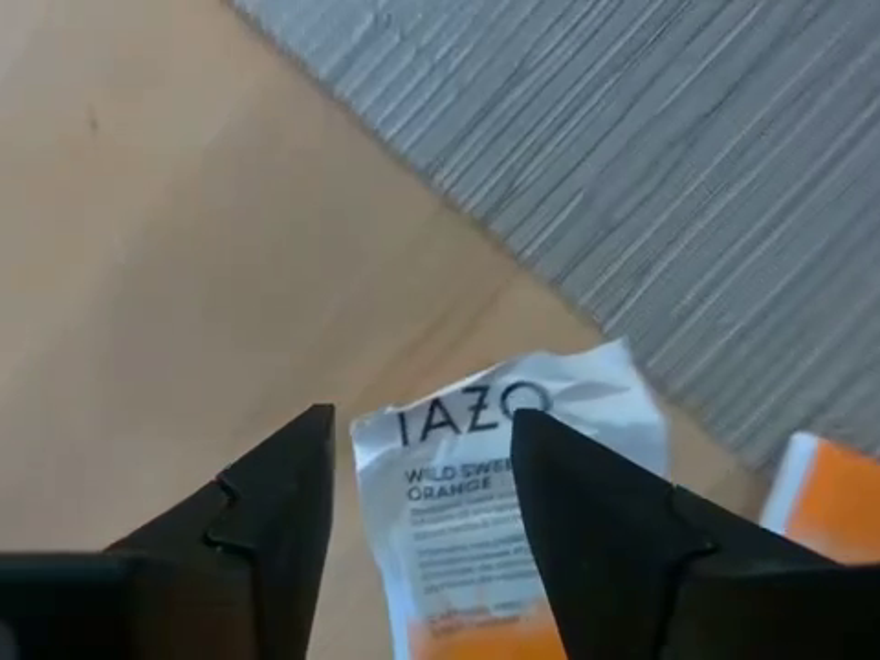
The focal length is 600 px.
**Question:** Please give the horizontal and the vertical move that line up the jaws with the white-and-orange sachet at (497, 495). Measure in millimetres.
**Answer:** 14mm to the right and 19mm down should do it.

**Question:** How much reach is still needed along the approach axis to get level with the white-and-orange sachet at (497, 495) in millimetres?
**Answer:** 10mm in the pointing direction.

